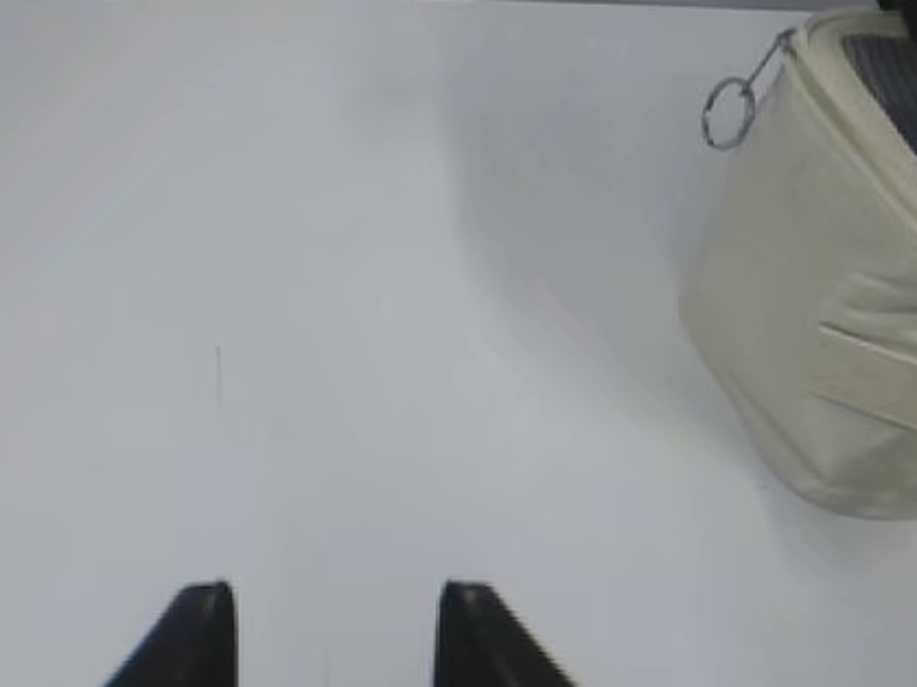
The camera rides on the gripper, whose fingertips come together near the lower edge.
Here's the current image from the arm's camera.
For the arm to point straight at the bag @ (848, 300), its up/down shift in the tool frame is 1.4 inches down.
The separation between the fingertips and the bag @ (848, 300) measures 12.1 inches.
